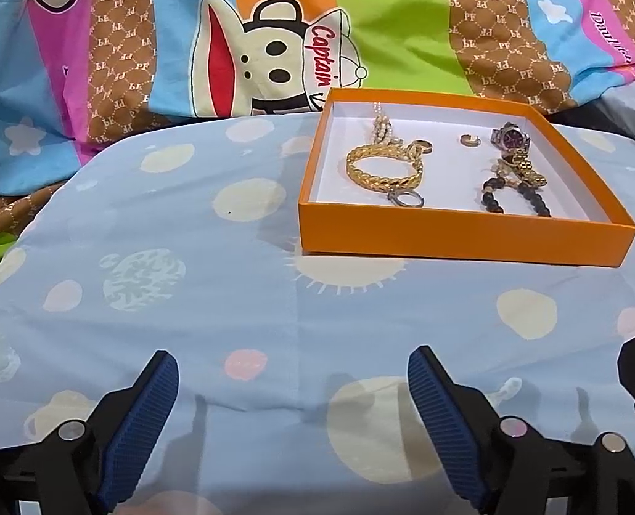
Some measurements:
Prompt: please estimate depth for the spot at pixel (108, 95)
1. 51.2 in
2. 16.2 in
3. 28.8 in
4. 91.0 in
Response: 2.

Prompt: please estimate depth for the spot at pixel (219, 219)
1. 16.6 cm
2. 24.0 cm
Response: 2.

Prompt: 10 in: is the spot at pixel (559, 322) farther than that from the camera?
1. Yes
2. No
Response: 2.

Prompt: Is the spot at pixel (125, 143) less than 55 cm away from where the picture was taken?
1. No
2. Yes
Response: 2.

